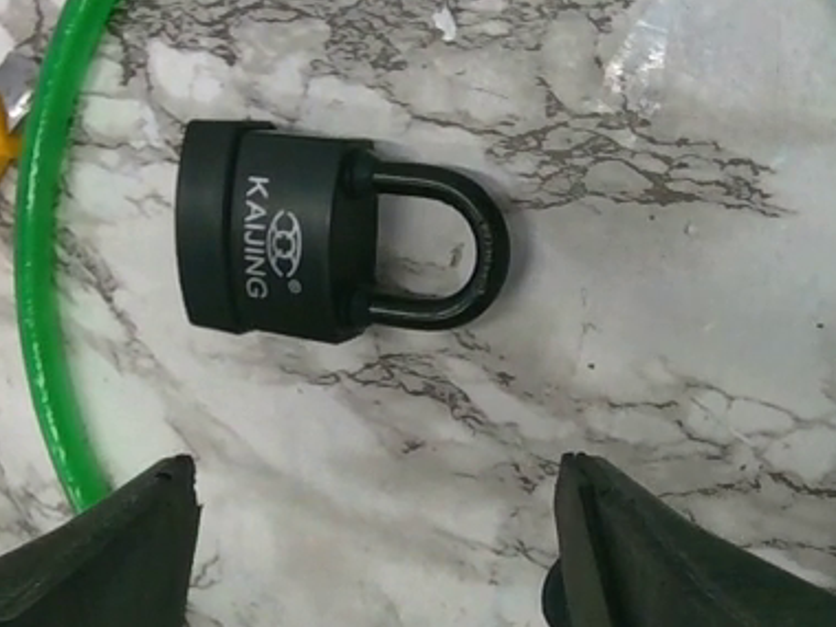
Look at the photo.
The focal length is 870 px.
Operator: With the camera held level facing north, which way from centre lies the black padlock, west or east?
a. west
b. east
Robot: a. west
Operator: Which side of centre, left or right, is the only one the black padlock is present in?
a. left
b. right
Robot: a. left
